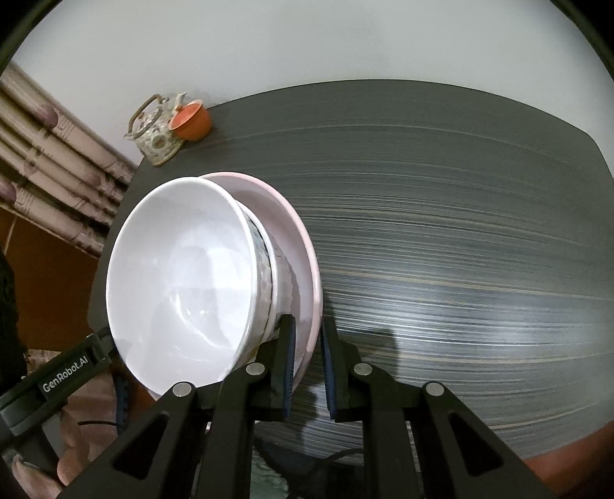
Find how much deeper pixel (126, 114) is than pixel (266, 404) in this image. (Unit: meters) Tell me briefly.
Just about 0.413 m.

Find how much deeper pixel (197, 137) is than pixel (467, 92) in this image. (Unit: meters) Tell me briefly.
Just about 0.126 m.

Find how much deeper pixel (328, 237) is than the white bowl seen at (178, 270) in this image. (Unit: meters) Tell me briefly.
Just about 0.104 m.

Find how much deeper pixel (464, 237) is than pixel (238, 249) in this image. (Unit: meters) Tell me briefly.
Just about 0.066 m.

Estimate the true distance between pixel (464, 237) and the white bowl seen at (178, 270). (Unit: meters) Tell me briefly.
About 0.255 m apart.

If you stretched a string from pixel (197, 137) straight to pixel (328, 237), how long would it be, in meters? Tell me briefly.
Close to 0.350 m.

Taking depth into account, what's the distance between pixel (266, 404) and pixel (238, 249), in meters? Tell me briefly.
0.095 m

